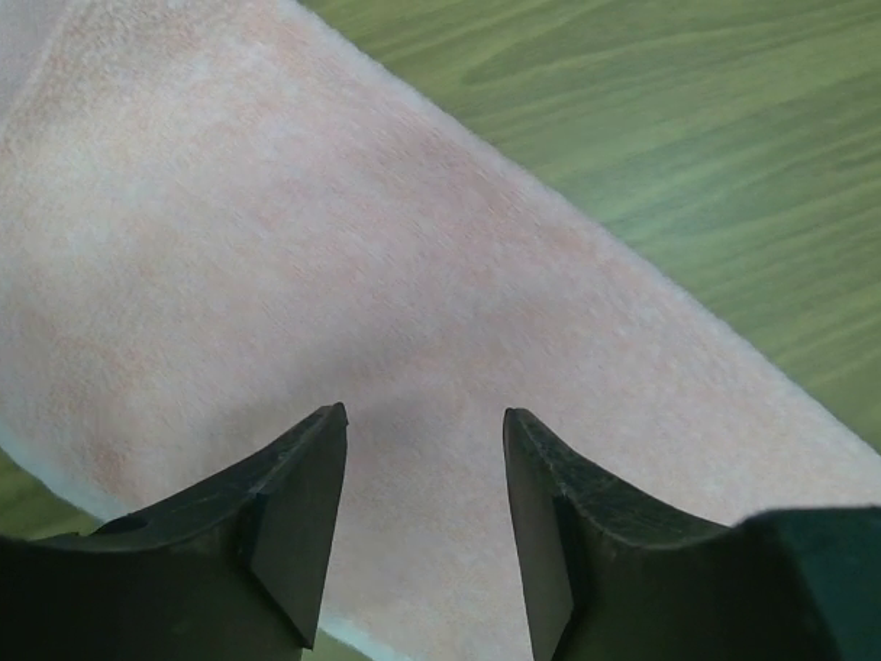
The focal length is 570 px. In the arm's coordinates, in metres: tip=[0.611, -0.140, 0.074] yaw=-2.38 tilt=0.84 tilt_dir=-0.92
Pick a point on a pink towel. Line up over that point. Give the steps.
Pink towel: at (241, 232)
Where the gripper would land: (413, 396)
Gap right in the picture ≈ -0.054 m
Gap up in the picture ≈ 0.055 m
Picture right, in the arm's axes = (cos(yaw), sin(yaw)) = (cos(-2.38), sin(-2.38)) = (-0.724, -0.690)
Picture up, in the arm's axes = (-sin(yaw), cos(yaw)) = (0.690, -0.724)
Move = gap right · picture right + gap up · picture up = -0.054 · (-0.724, -0.690) + 0.055 · (0.690, -0.724) = (0.077, -0.003) m
Goal = tip + move = (0.611, -0.140) + (0.077, -0.003) = (0.688, -0.143) m
Length of the move = √(0.077² + (-0.003)²) = 0.077 m
Already lined up (within 0.02 m)? 0.077 ≥ 0.02, so no
